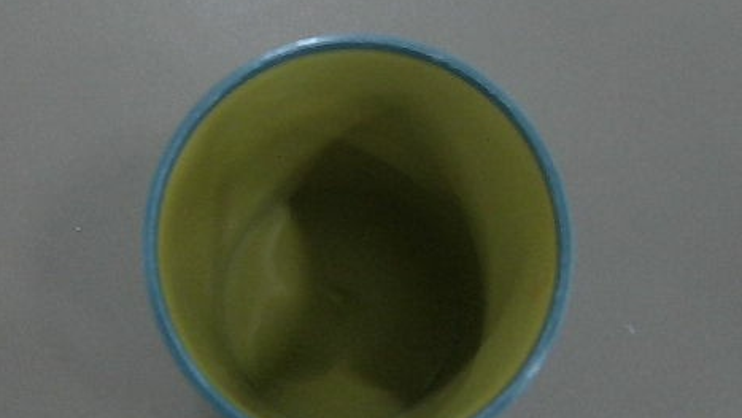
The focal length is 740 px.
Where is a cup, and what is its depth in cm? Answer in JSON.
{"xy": [358, 250], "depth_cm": 23.1}
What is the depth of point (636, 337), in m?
0.23
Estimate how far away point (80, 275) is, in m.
0.23
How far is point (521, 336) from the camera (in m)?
0.15
